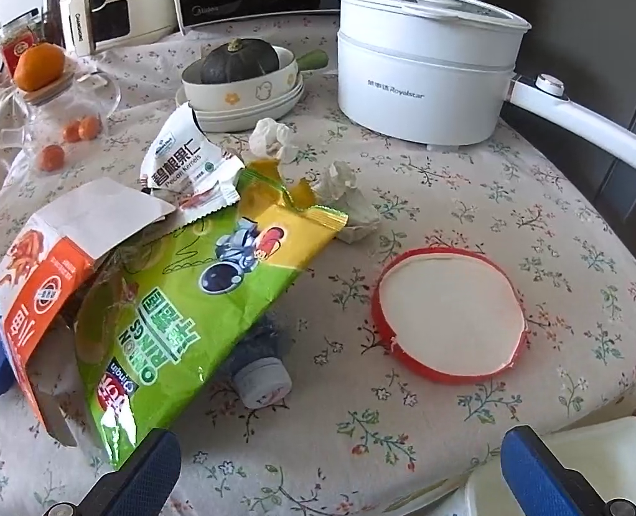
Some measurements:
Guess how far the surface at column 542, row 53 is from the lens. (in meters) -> 0.552
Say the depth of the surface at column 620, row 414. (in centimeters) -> 29.2
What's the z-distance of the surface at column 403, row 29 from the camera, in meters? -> 0.333
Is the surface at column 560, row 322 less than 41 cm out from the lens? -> yes
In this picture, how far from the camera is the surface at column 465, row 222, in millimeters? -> 347
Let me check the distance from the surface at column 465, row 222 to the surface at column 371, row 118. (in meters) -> 0.176
